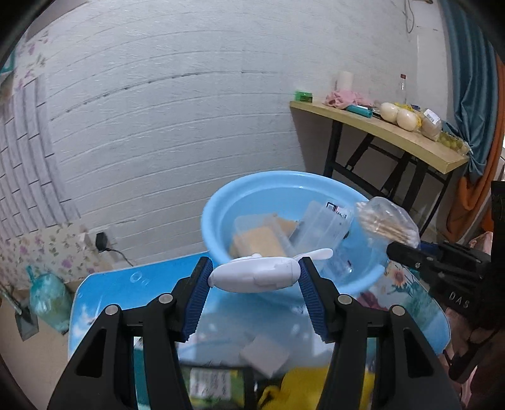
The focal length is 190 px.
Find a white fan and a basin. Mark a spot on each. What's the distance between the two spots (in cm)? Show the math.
White fan: pixel (252, 275), depth ≈ 11.2 cm
Basin: pixel (221, 202), depth ≈ 28.0 cm
Difference in the image plane ≈ 6.9 cm
Depth difference = 28.0 - 11.2 = 16.8 cm
Distance = √(difference in the image plane² + depth difference²) = √(6.9² + 16.8²) = 18.2 cm
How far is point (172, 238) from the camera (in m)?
0.783
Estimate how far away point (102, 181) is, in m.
0.520
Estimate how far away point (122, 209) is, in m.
0.613
